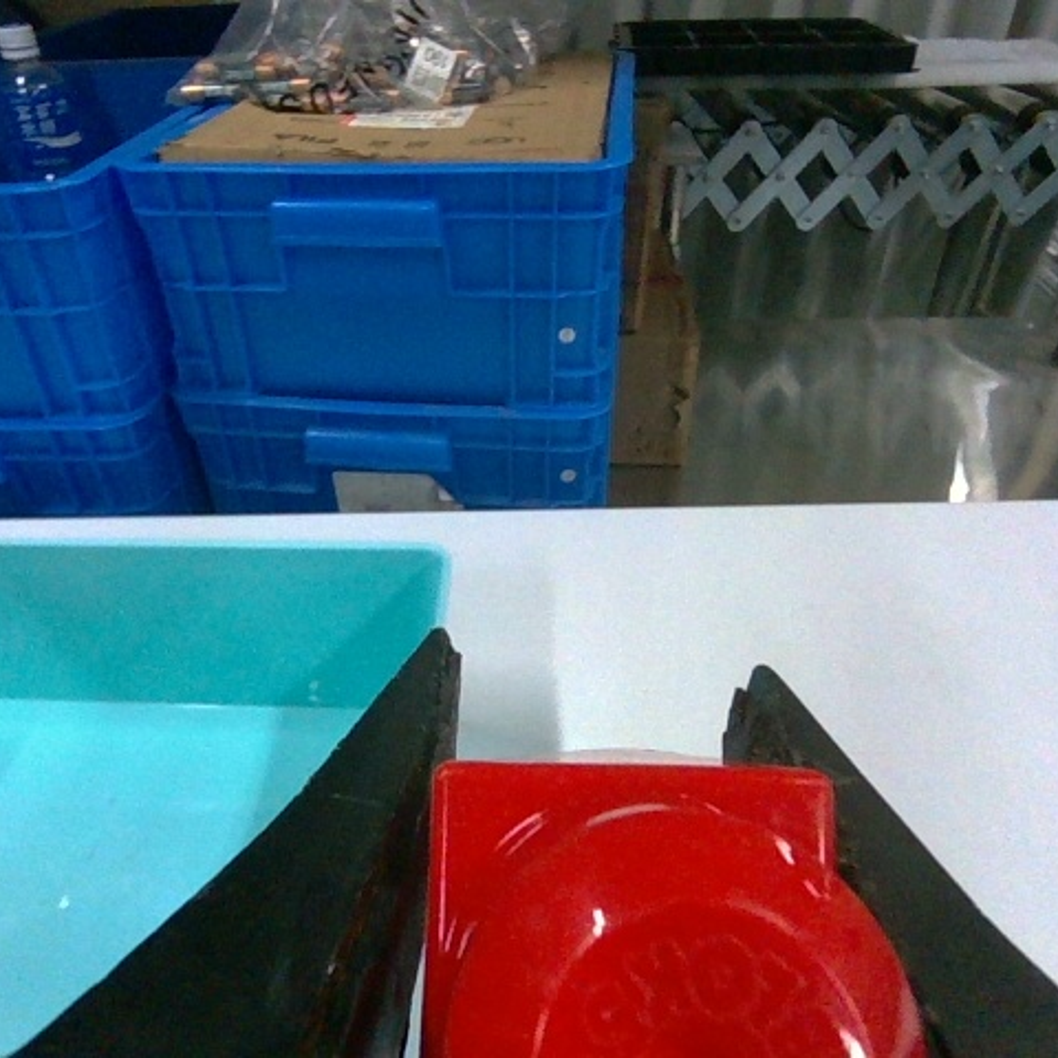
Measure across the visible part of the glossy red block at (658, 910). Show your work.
Real size ≈ 3.1 cm
Edges: (430, 910), (865, 910)
Size in pixels = 865 − 430 = 435 px
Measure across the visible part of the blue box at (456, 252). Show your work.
Real size ≈ 29.9 cm
Edges: (165, 292), (619, 230)
Size in pixels = √((619 − 165)² + (292 − 230)²) = 458 px
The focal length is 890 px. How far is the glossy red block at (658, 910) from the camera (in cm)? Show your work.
Depth = focal length × real size ÷ size in pixels = 890 × 3.1 ÷ 435 = 6.3 cm
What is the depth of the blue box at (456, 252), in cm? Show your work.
Depth = focal length × real size ÷ size in pixels = 890 × 29.9 ÷ 458 = 58.1 cm
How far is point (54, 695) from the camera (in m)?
0.432
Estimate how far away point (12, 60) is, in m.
0.883
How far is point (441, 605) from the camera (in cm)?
37.6
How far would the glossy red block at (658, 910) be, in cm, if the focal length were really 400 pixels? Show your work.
Depth = focal length × real size ÷ size in pixels = 400 × 3.1 ÷ 435 = 2.9 cm
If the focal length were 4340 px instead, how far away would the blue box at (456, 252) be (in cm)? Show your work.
Depth = focal length × real size ÷ size in pixels = 4340 × 29.9 ÷ 458 = 283.3 cm
